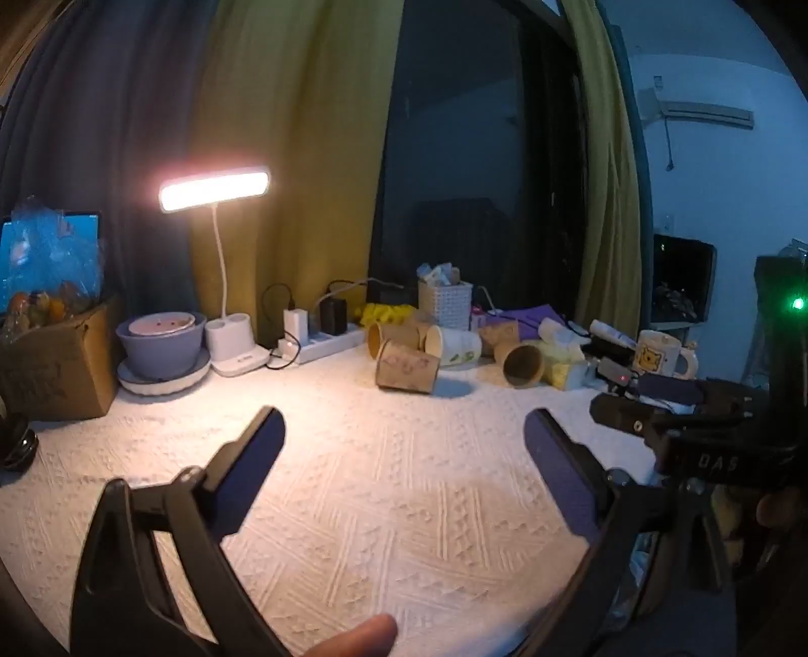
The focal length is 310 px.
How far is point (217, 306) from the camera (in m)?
0.479
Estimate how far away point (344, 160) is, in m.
0.516
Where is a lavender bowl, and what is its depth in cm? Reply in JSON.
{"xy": [166, 357], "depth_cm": 35.5}
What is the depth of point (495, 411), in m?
0.398
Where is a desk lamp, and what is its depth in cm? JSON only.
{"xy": [234, 349], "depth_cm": 48.1}
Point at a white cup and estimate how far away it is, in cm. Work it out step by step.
Location: (455, 347)
Edges: (424, 343), (480, 353)
Apparent span = sqrt((480 - 424)^2 + (353 - 343)^2) = 57 px
True span: about 9.9 cm
Depth = focal length * true span / apparent span = 310 * 9.9 / 57 = 53.8 cm
